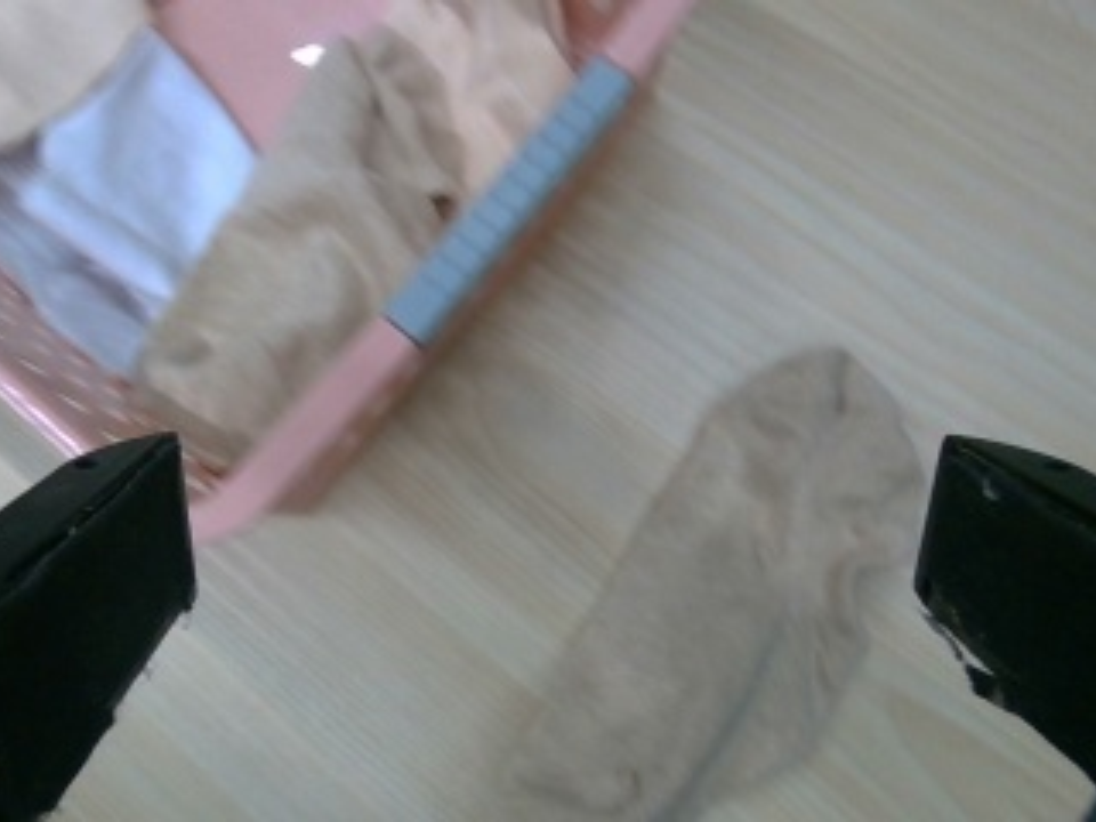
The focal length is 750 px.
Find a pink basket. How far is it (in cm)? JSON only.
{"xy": [327, 426], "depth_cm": 15.8}
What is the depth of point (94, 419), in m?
0.178
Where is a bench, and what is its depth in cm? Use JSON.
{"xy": [964, 207], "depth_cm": 24.5}
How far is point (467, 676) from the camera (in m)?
0.224
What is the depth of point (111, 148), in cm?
23.6
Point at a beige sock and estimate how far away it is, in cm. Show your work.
Position in the image: (727, 594)
Edges: (622, 555), (844, 691)
Size in pixels = √((844 - 622)² + (691 - 555)²) = 260 px
True size ≈ 7.5 cm
Depth = focal length · true size / size in pixels = 750 · 7.5 / 260 = 21.6 cm
